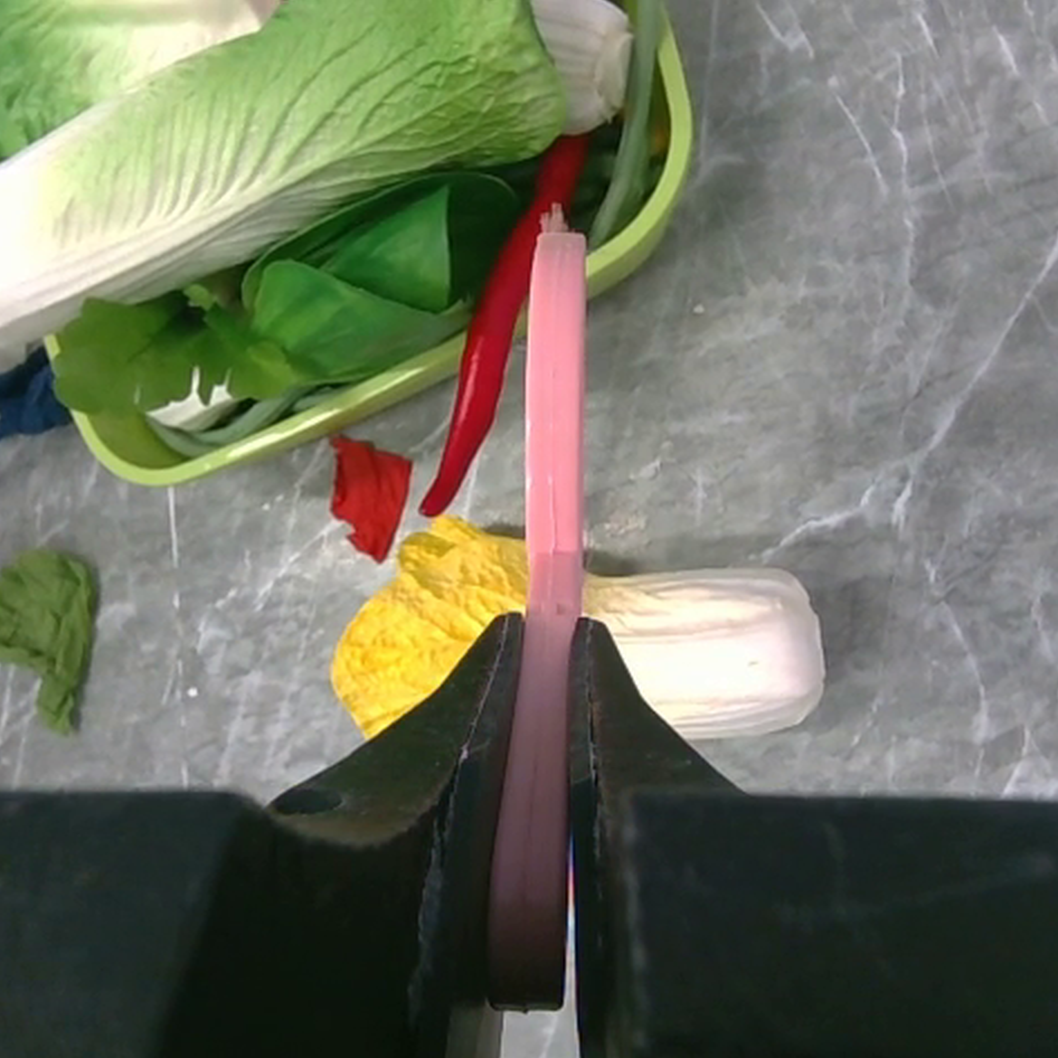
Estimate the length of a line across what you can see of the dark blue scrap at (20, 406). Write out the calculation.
Real span ≈ 4.2 cm
Edges: (7, 371), (30, 431)
Apparent span = √((30 − 7)² + (431 − 371)²) = 64 px
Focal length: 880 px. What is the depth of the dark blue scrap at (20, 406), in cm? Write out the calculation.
Distance = focal length × real span ÷ apparent span = 880 × 4.2 ÷ 64 = 57.8 cm
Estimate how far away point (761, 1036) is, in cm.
2.8
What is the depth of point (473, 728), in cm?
9.2
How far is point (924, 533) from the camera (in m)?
0.406
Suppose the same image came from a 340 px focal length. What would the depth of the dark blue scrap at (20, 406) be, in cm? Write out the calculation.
Distance = focal length × real span ÷ apparent span = 340 × 4.2 ÷ 64 = 22.3 cm
